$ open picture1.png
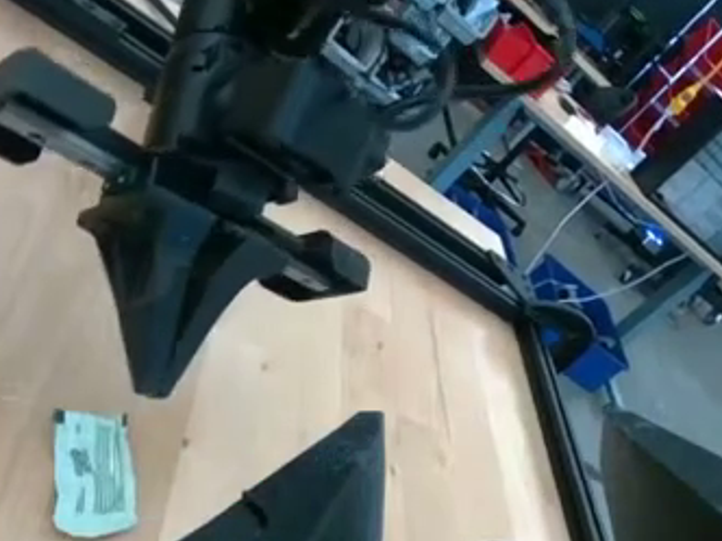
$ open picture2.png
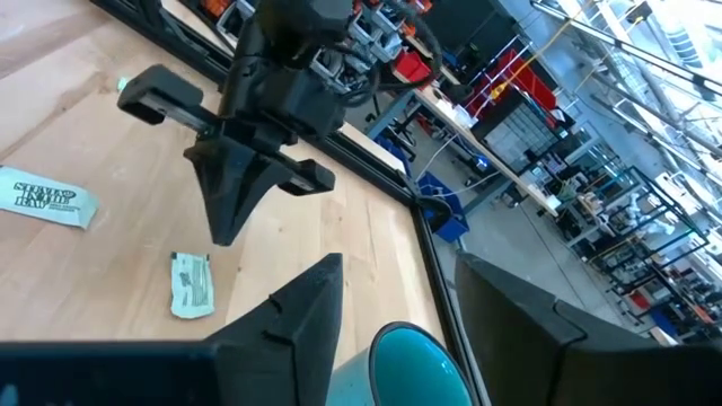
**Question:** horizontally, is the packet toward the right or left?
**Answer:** left

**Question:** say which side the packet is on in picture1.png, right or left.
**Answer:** left

